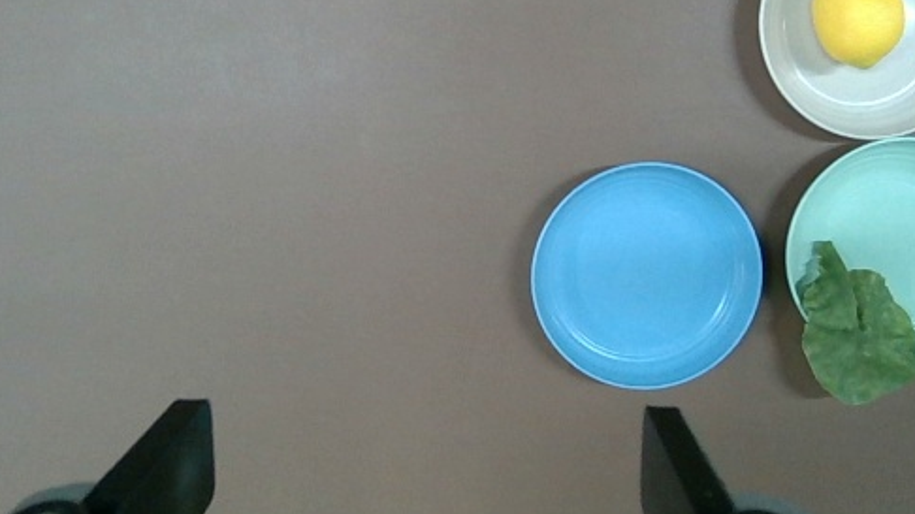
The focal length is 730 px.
How far does the mint green plate seen at (910,209) lie from the point of view of this shot in m? Just the number. -> 0.632
For a 0.066 m opening, is the lettuce seen at (859,337) narrow enough? -> Nope.
longest dimension the lettuce seen at (859,337)
Give it in m. Just the number. -> 0.130
Give me the range from the camera to the lettuce seen at (859,337). Give it in m. Just the number. -> 0.603
